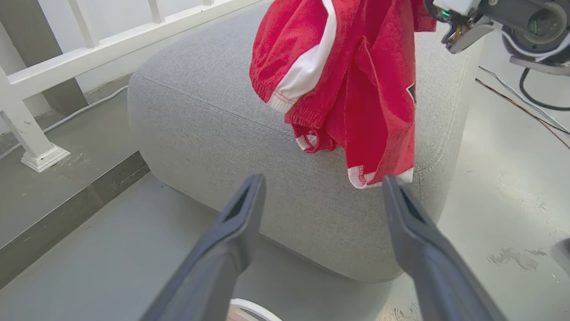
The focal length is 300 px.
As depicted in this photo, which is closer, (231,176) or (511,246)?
(231,176)

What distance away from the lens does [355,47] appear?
236 mm

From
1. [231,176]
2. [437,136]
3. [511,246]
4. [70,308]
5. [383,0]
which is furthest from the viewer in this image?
[511,246]

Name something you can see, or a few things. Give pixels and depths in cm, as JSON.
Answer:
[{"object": "shorts", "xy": [362, 69], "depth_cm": 23.7}, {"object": "white railing", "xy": [78, 62], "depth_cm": 66.3}]

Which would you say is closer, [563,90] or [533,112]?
[533,112]

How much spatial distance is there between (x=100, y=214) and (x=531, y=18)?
2.549ft

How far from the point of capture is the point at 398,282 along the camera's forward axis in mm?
563

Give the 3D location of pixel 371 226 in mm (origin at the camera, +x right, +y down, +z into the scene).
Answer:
(111, 85, 369)

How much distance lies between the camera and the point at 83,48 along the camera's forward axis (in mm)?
688

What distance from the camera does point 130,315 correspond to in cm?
51.9

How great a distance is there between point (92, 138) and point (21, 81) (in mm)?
189

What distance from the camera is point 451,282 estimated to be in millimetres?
62

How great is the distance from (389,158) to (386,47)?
0.296 ft

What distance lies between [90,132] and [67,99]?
0.172 meters

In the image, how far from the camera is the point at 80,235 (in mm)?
630

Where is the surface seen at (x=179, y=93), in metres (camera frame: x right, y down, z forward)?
(-0.156, -0.100, 0.455)

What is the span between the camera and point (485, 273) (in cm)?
57.0

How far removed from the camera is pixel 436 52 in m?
0.529
